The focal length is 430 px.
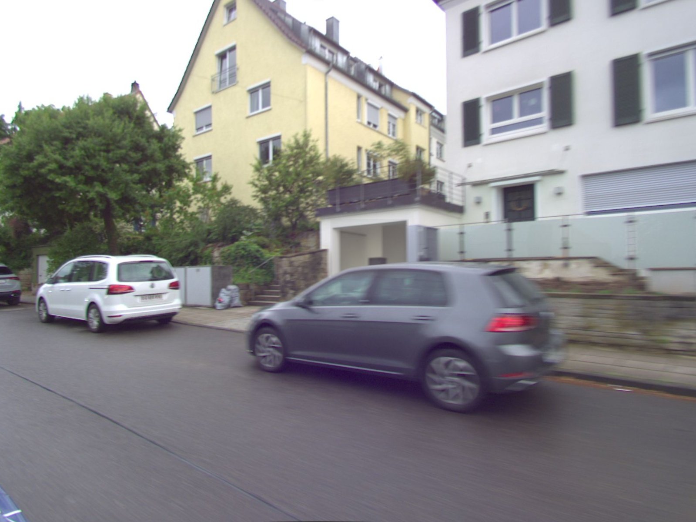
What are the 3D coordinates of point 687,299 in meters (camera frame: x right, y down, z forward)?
(4.72, 0.52, 6.38)

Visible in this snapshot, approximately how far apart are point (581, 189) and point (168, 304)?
11201mm

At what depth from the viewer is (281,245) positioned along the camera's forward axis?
54.4 ft

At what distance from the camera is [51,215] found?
62.1 ft

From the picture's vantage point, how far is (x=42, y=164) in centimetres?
1604

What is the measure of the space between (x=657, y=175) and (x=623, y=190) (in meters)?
0.76

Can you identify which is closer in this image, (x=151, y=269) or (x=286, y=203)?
(x=151, y=269)

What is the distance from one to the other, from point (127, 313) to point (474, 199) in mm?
10508

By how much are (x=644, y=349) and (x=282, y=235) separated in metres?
12.7

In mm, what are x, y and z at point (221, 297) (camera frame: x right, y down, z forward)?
(-3849, 1068, 12979)

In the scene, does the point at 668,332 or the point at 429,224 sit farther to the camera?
the point at 429,224

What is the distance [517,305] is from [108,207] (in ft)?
65.8

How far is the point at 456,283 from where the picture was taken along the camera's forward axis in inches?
175

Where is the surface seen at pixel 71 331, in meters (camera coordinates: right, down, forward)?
(-6.16, 1.52, 9.32)

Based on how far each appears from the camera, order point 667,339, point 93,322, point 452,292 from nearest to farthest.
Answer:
1. point 452,292
2. point 667,339
3. point 93,322

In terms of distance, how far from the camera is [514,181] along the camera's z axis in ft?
44.1

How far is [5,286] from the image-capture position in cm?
1546

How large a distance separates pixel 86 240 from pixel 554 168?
1998cm

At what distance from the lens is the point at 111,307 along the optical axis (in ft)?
29.2

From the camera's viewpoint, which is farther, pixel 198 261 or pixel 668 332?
pixel 198 261

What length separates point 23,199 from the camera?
1728cm

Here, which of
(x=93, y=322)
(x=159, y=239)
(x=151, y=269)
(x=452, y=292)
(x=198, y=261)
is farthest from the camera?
(x=159, y=239)

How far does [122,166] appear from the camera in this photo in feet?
56.7
